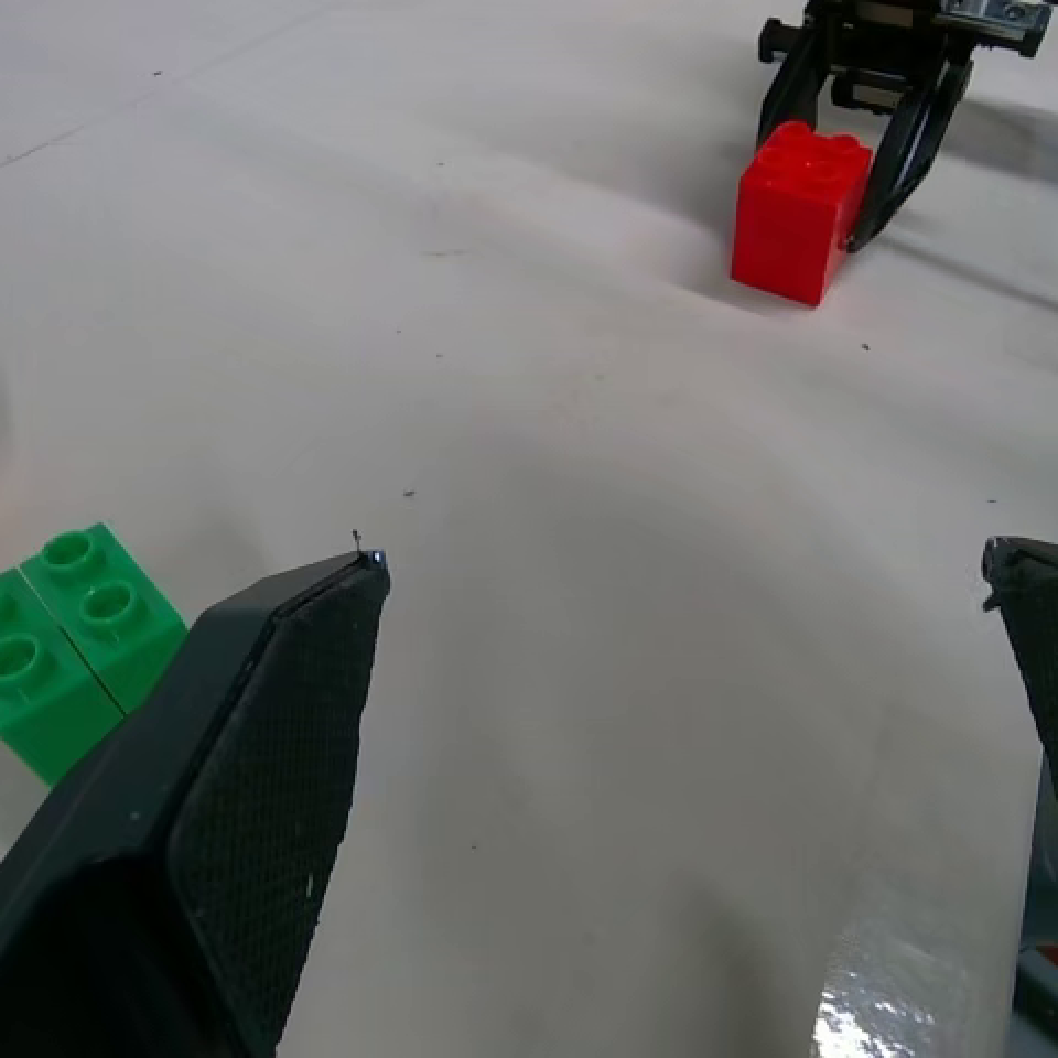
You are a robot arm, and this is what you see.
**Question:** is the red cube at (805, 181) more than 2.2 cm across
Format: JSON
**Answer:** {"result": true}

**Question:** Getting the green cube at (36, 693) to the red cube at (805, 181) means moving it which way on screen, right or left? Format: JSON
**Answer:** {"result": "right"}

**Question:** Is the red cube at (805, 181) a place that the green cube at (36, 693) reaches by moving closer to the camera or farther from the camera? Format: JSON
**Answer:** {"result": "farther"}

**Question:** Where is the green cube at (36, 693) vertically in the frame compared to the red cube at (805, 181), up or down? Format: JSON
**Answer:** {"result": "down"}

